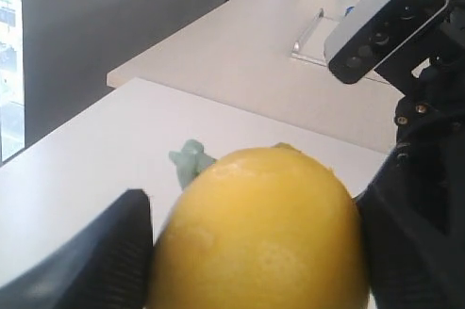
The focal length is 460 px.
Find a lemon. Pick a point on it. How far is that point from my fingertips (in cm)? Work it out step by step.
Where the fingertips would meet: pixel (257, 221), depth ≈ 12.0 cm
Lemon: pixel (262, 254), depth ≈ 9.7 cm
Ahead = object depth − fingertip depth = 9.7 − 12.0 = -2.3 cm
Right of the fingertips ≈ 0.1 cm
Down from the fingertips ≈ 0.1 cm
Total distance = √(ahead² + right² + down²) = √((-2.3)² + 0.1² + 0.1²) = 2.3 cm
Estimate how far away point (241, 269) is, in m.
0.096
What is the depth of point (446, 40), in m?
0.250
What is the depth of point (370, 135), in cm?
76.5
